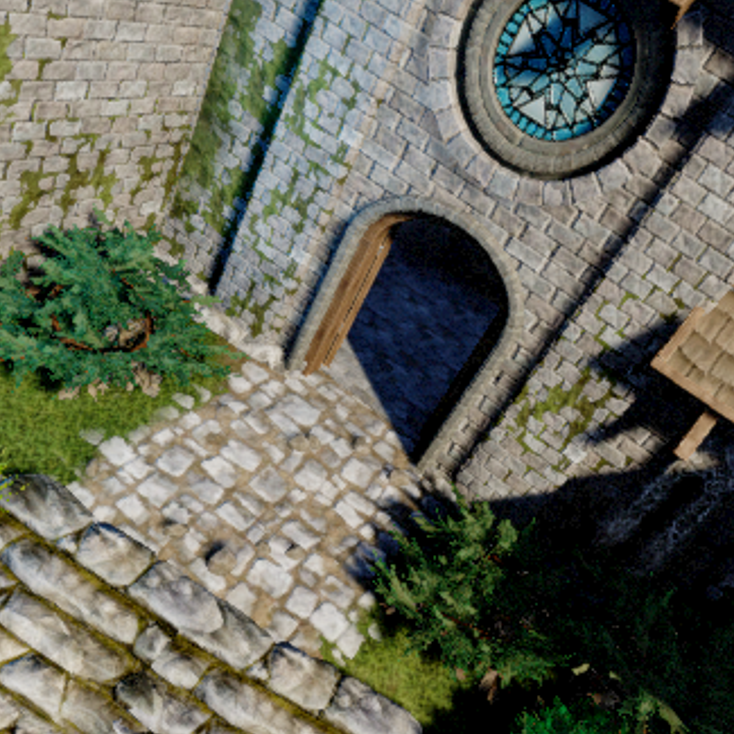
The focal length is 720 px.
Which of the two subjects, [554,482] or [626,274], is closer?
[626,274]

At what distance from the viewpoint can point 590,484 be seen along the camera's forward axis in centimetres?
805

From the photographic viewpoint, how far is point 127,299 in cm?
811

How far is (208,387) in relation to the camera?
8517 mm

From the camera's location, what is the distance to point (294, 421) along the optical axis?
28.3 ft

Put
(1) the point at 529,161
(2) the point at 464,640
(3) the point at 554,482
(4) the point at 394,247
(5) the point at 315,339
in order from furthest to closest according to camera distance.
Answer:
(4) the point at 394,247 → (5) the point at 315,339 → (3) the point at 554,482 → (1) the point at 529,161 → (2) the point at 464,640

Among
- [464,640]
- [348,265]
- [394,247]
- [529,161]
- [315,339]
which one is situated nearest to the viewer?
[464,640]

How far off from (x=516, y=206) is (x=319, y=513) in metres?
3.81

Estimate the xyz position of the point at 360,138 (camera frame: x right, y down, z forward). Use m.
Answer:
(-0.06, -2.35, 7.82)

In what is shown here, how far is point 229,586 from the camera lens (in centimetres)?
682

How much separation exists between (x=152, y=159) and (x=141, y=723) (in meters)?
6.09

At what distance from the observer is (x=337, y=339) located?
946 centimetres

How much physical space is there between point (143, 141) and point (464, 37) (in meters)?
3.67

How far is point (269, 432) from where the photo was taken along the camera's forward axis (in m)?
8.36

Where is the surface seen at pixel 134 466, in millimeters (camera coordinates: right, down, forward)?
(-2362, 1039, 7363)

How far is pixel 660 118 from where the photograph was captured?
6498 mm

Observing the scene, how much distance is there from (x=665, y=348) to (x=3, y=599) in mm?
6403

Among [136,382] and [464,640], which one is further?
[136,382]

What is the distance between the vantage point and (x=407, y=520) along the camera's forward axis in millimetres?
8145

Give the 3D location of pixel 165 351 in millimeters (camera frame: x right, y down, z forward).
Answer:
(-2022, -129, 7396)

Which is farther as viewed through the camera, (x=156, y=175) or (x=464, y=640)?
(x=156, y=175)

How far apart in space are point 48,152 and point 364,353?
4741 mm

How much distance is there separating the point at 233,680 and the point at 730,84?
6697mm
